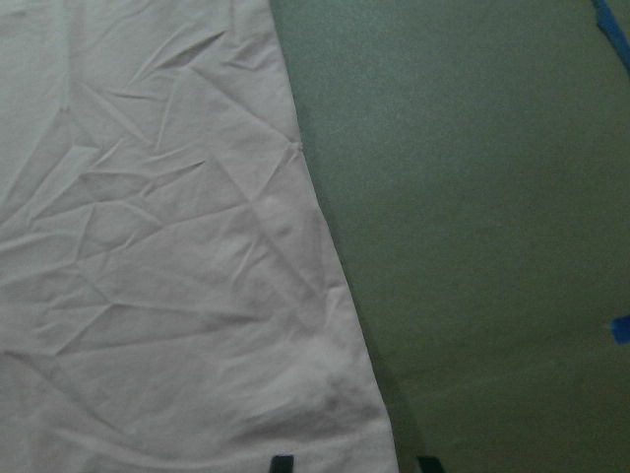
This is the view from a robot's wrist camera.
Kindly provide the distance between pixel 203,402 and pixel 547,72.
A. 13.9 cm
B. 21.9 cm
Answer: B. 21.9 cm
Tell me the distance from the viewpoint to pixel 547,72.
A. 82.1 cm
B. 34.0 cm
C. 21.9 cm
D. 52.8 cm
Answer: C. 21.9 cm
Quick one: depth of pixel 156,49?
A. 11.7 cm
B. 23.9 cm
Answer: B. 23.9 cm
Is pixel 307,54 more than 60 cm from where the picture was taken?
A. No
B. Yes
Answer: A. No
